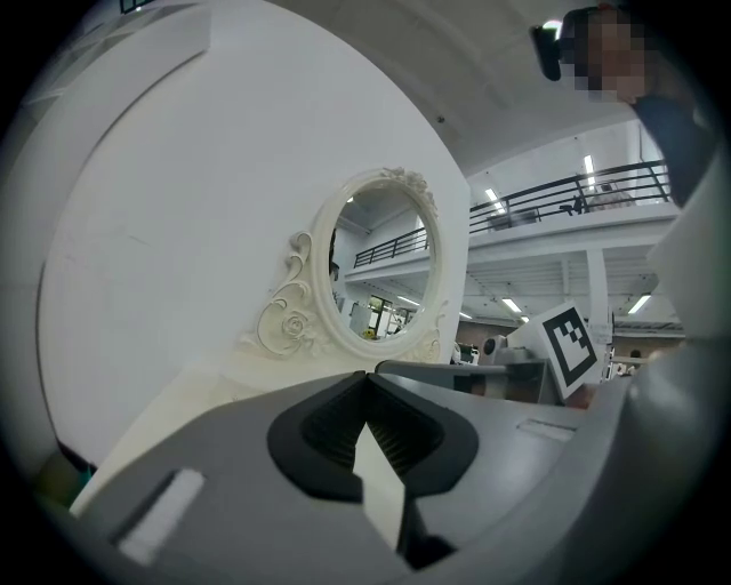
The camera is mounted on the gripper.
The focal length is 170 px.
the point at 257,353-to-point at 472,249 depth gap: 262.9 cm
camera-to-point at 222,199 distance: 34.0 cm
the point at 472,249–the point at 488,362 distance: 356.8 cm
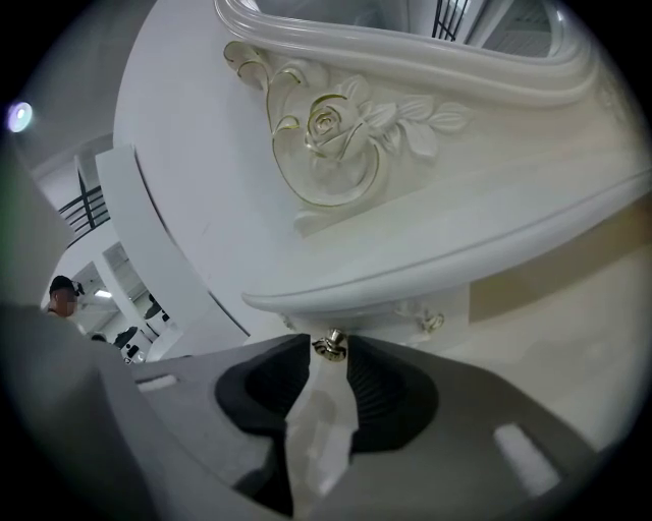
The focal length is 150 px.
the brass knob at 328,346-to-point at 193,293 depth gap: 54.2 cm
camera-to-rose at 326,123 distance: 11.6 cm
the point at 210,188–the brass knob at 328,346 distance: 42.7 cm
